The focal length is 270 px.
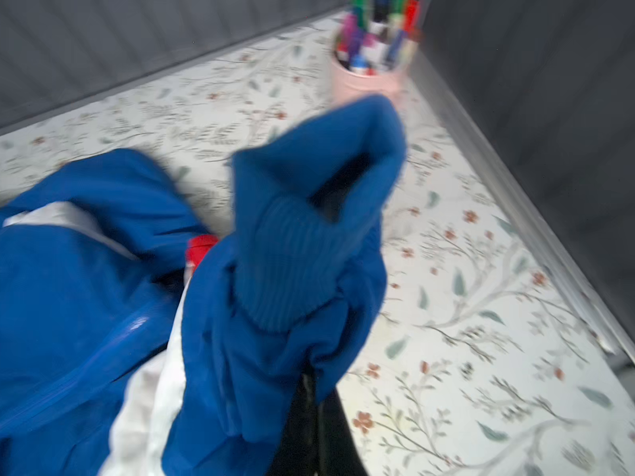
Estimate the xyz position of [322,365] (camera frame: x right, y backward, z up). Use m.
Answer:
(0.002, -0.097, -0.043)

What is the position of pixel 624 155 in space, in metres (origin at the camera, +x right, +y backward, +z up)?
(0.317, -0.270, 0.079)

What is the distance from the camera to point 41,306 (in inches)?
10.64

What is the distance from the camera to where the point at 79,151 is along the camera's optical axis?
0.438 m

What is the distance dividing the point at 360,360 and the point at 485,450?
13.9 cm

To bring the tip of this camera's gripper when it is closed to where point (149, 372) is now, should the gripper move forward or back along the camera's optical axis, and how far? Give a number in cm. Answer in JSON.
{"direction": "forward", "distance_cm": 13.9}

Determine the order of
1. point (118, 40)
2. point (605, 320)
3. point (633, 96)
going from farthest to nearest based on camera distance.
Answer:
point (118, 40) → point (605, 320) → point (633, 96)

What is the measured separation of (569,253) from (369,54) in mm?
329

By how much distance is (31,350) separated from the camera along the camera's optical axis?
10.49 inches

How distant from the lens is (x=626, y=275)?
29.7 centimetres

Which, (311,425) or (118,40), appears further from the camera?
(118,40)

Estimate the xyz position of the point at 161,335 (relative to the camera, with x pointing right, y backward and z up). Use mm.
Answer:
(-150, -260, -88)

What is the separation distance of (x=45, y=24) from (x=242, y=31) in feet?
0.942

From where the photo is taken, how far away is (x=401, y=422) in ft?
0.896

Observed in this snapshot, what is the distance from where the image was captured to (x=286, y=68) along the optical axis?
1.536 feet

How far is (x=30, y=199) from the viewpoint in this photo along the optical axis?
1.164 ft

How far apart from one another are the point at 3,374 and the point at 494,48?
26.60 inches

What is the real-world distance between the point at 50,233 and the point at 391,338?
37.6 cm

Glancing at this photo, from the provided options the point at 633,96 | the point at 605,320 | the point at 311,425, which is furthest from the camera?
the point at 605,320

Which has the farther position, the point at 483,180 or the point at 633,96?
the point at 483,180

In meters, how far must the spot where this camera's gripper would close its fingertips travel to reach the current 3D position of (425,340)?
0.241

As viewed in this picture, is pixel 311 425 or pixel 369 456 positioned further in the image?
pixel 369 456

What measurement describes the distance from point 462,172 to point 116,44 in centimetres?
58.1

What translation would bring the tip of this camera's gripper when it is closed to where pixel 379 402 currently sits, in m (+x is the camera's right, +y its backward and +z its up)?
(0.063, -0.185, -0.112)

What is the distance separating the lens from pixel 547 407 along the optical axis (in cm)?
26.6

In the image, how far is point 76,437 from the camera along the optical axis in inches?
10.80

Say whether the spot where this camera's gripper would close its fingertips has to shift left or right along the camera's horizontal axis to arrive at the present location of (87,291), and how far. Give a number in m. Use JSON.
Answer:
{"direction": "left", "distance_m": 0.224}
